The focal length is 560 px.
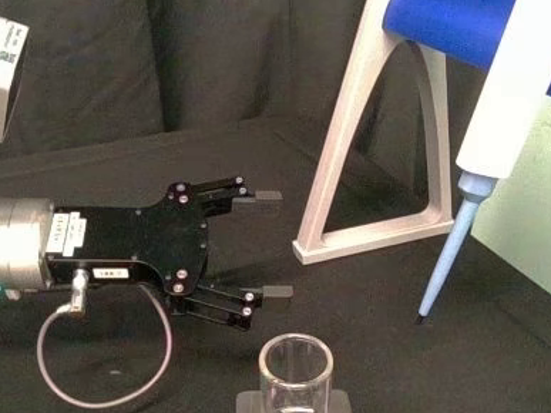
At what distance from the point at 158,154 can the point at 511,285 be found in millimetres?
438

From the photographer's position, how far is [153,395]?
376 mm

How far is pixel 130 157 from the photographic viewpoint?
0.704 metres

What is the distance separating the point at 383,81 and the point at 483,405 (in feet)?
1.769

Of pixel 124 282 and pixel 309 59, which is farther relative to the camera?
pixel 309 59

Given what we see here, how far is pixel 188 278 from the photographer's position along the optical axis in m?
0.328

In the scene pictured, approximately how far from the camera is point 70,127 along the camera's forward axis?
712 mm

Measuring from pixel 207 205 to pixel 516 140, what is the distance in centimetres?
19.3

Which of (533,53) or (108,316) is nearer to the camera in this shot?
(533,53)

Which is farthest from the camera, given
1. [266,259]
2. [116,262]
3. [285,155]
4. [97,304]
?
[285,155]

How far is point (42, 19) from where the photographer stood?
63.9cm

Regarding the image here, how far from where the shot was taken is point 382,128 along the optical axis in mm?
853

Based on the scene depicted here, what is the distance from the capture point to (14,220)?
1.053 feet

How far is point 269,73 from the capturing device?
0.785 metres

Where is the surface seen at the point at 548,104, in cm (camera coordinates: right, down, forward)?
(36.8, -13.7, 77.9)

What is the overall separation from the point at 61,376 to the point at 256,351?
0.142 metres

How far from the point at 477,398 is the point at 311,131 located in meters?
0.461

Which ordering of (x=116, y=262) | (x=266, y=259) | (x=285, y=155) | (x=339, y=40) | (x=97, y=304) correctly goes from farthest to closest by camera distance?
(x=339, y=40) → (x=285, y=155) → (x=266, y=259) → (x=97, y=304) → (x=116, y=262)

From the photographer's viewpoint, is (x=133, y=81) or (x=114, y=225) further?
(x=133, y=81)

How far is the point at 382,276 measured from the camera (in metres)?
0.498

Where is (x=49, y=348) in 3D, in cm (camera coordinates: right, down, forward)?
(-17.2, 10.7, 41.1)

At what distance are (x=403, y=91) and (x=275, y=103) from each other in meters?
0.185

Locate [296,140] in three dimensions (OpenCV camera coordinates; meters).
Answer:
(0.027, -0.087, 0.747)
